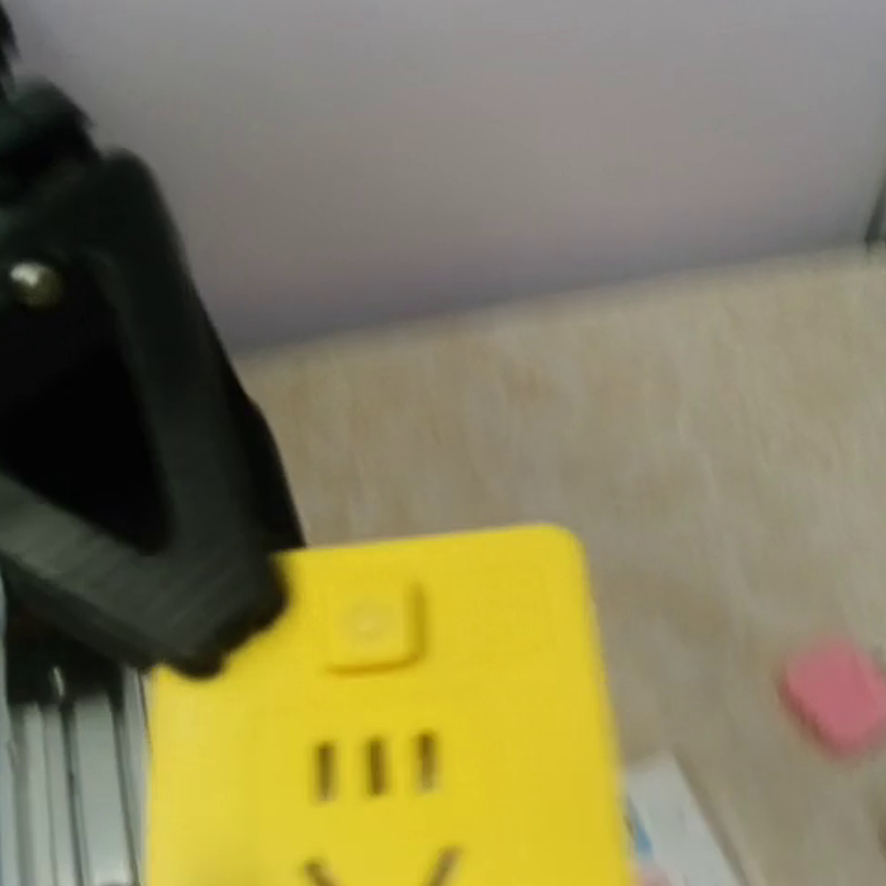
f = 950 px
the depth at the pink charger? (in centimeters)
~53.8cm
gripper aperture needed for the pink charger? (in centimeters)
~7.0cm
